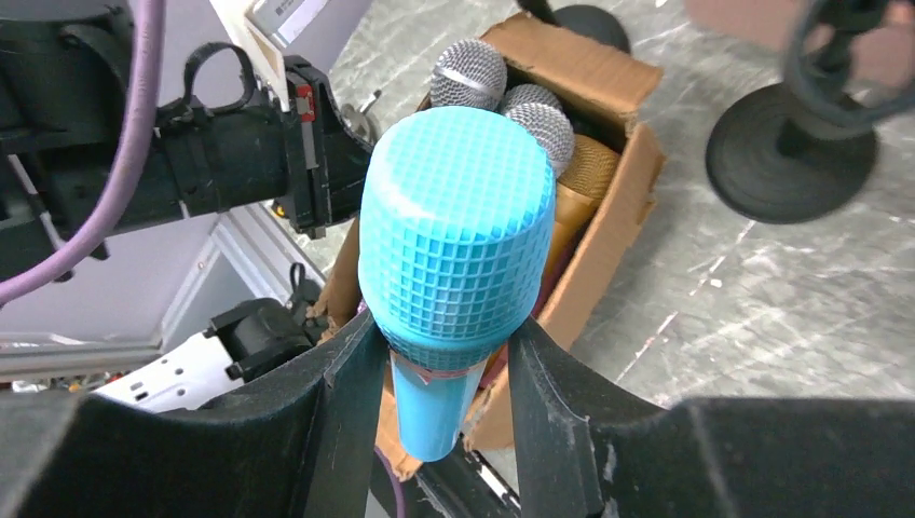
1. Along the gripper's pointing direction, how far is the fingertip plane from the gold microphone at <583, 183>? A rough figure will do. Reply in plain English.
In the pointing direction, the distance still to close between the jaws and the gold microphone at <583, 183> is 152 mm.
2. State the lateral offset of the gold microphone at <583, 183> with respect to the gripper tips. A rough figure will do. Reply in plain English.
Measured left/right from the fingertips, the gold microphone at <583, 183> sits 82 mm to the right.
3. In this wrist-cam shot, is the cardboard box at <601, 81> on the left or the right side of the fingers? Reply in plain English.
To line up with the cardboard box at <601, 81>, the gripper must shift right.
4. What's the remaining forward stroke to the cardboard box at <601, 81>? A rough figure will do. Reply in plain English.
The along-axis distance from the fingertips to the cardboard box at <601, 81> works out to 201 mm.
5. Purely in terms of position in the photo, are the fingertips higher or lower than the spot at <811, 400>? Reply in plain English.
The fingertips are higher in the photo.
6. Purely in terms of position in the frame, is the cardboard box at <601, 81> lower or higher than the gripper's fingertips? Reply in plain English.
In the frame, the cardboard box at <601, 81> appears higher than the gripper's fingertips.
